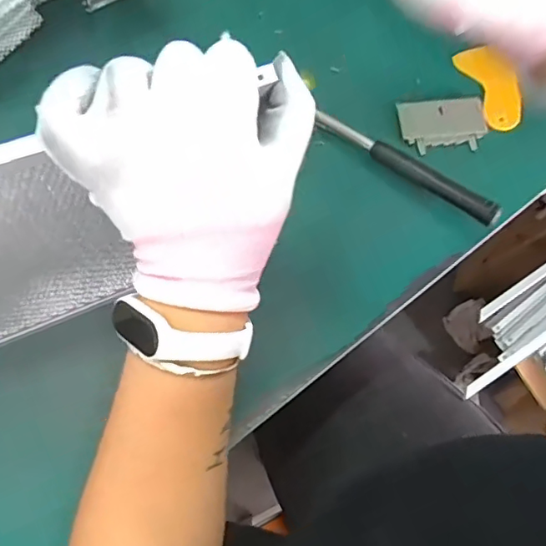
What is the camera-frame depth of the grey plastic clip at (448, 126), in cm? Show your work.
Edge pixels: (399, 129), (486, 122)
Physical span across the view: about 8.9 cm
Span in the image = sqrt((486 - 399)^2 + (129 - 122)^2) = 87 px
Focal length: about 540 px
Distance from the camera = focal length * physical span / span in the image = 540 * 8.9 / 87 = 55.2 cm
